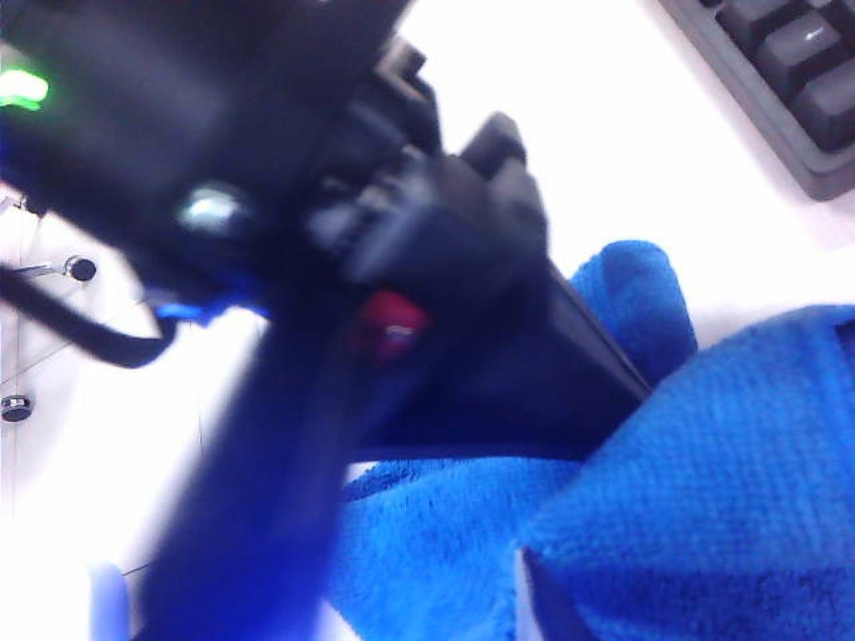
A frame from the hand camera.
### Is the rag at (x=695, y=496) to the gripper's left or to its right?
Right.

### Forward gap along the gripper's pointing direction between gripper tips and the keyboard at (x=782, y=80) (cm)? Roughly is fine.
12cm.

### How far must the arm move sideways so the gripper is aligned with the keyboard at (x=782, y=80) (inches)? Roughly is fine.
4in right.

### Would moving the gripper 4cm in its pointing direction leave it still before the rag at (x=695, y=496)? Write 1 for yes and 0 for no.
0

